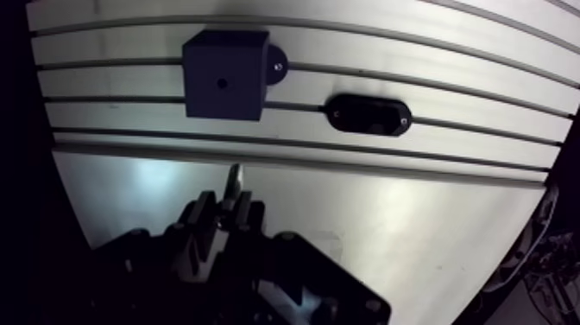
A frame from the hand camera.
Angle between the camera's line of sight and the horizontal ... 58 degrees
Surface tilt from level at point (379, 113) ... 62 degrees
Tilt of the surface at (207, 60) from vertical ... 88 degrees
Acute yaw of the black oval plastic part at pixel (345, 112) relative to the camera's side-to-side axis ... 2 degrees
